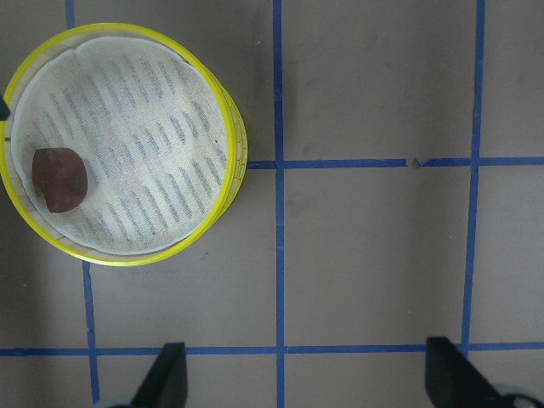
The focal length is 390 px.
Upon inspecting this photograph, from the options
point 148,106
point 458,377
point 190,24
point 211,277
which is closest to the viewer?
point 458,377

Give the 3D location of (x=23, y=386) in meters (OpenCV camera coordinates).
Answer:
(-0.337, 0.245, 0.517)

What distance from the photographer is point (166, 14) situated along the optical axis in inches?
17.96

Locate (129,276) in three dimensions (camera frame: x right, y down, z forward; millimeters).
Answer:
(-187, 95, 497)

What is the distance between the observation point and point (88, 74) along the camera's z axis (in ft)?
1.232

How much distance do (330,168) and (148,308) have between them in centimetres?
29.1

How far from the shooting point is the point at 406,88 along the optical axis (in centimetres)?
46.6

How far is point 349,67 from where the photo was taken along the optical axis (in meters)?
0.464

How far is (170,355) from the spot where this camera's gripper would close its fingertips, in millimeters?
55

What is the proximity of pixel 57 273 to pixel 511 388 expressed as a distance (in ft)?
1.995

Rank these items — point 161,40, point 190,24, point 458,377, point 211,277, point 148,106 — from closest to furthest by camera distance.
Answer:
point 458,377
point 161,40
point 148,106
point 190,24
point 211,277

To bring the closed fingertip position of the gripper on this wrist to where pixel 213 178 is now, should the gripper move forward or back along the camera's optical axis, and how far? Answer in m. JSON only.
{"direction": "forward", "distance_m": 0.233}

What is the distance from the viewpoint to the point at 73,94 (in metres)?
0.381

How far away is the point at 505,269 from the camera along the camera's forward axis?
49.4 cm

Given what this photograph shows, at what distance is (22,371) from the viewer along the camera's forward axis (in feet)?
1.686

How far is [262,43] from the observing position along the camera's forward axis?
0.460m

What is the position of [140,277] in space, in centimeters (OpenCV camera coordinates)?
(-17.3, 9.6, 49.7)

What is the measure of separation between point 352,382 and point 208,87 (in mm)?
407

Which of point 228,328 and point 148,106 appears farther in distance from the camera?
point 228,328

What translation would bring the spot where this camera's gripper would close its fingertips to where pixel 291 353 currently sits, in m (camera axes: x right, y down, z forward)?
(0.008, 0.137, 0.350)

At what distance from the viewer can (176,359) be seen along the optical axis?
5.16 inches

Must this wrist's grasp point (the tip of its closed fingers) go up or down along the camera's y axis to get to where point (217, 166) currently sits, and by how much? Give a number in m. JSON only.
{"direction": "up", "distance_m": 0.095}

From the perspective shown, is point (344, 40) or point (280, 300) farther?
point (280, 300)

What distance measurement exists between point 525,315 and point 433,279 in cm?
13.2

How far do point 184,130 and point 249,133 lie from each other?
0.105 m

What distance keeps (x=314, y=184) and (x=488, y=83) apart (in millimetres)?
238

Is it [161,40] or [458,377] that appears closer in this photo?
[458,377]
